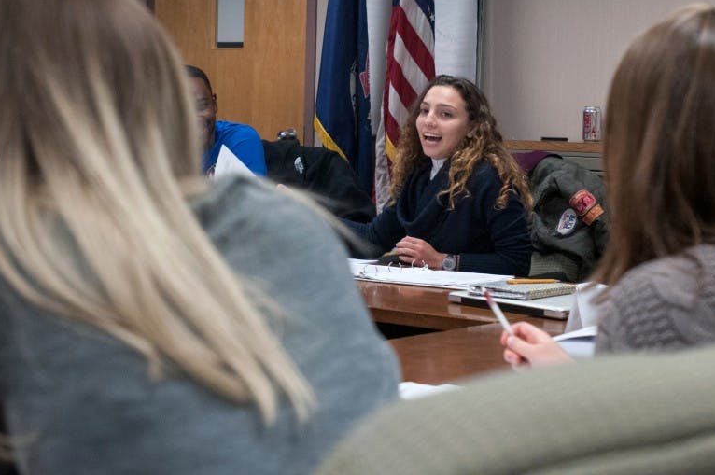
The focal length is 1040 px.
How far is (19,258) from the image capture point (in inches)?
29.9

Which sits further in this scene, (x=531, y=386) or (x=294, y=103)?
(x=294, y=103)

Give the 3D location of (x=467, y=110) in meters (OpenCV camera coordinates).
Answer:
(0.39, -0.45, 3.66)

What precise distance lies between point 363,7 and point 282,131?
909 millimetres

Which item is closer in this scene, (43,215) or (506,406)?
(506,406)

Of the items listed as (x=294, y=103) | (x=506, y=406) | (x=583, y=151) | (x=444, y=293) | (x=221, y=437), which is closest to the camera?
(x=506, y=406)

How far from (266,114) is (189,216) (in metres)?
5.37

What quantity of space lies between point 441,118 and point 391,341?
70.1 inches

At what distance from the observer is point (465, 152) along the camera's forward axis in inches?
142

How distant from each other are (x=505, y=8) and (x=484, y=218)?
2191 mm

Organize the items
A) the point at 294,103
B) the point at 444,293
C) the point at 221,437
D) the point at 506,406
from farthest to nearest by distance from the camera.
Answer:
the point at 294,103 > the point at 444,293 > the point at 221,437 > the point at 506,406

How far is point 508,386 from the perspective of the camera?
1.07 ft

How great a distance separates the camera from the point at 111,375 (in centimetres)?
74

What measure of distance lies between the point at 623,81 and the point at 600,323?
0.29 m

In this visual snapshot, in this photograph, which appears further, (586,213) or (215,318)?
(586,213)

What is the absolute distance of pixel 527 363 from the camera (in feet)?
4.97

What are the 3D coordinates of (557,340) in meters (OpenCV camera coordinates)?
(0.35, 0.18, 1.80)

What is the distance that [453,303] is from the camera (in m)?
2.51

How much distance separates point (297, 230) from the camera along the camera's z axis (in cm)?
87

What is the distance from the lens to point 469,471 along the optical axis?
0.29m

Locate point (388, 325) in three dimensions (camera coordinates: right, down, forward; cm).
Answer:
(8, 23, 274)

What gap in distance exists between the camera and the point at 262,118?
242 inches

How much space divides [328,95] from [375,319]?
10.0 ft
